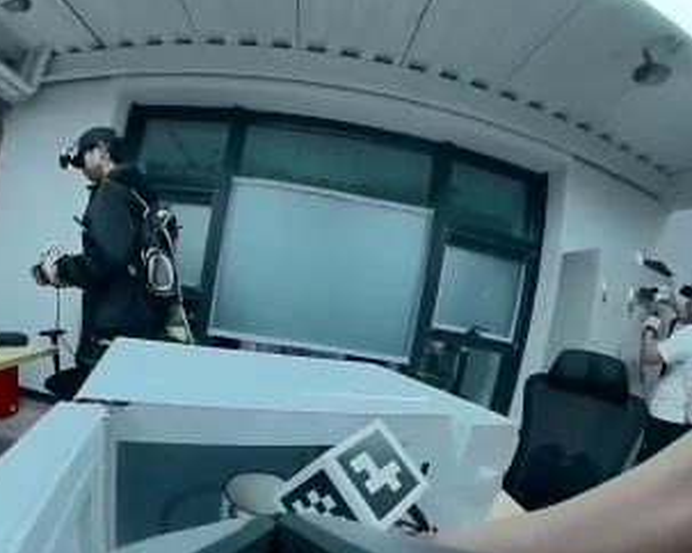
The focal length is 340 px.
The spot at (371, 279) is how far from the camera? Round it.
2.7 m
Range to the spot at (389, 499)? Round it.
0.2 m
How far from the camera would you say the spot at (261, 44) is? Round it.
2.3 m
